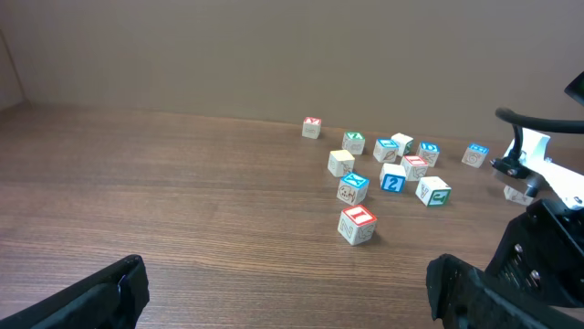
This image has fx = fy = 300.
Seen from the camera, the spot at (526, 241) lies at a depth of 224 millimetres.
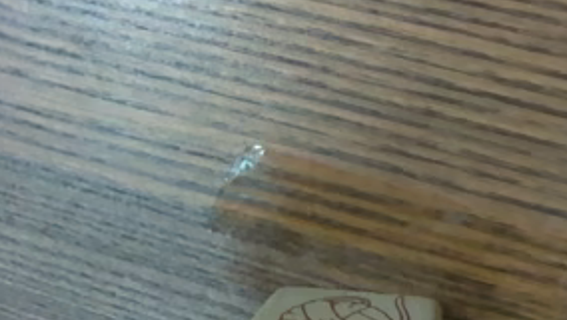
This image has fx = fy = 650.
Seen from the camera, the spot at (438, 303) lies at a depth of 110 millimetres.
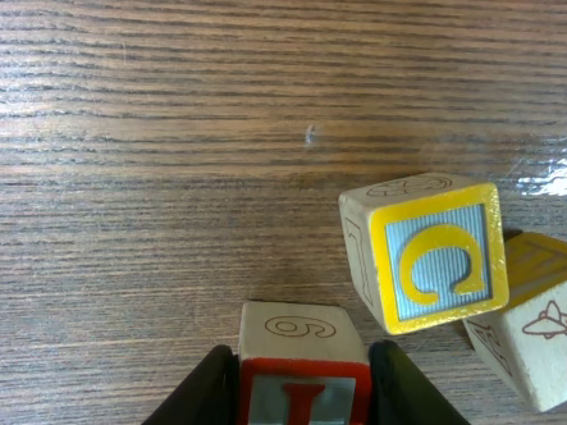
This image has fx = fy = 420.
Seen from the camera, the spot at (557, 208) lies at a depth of 120 millimetres.
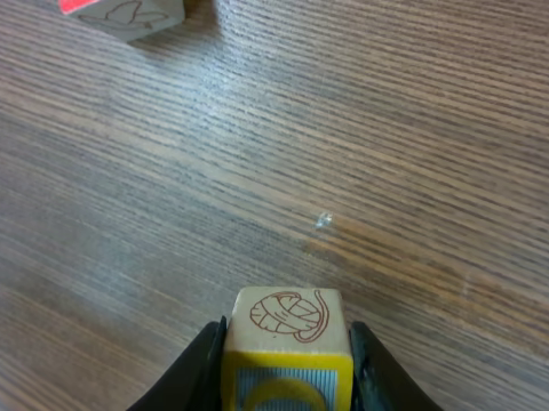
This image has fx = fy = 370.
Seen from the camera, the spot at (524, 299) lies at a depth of 118 millimetres.
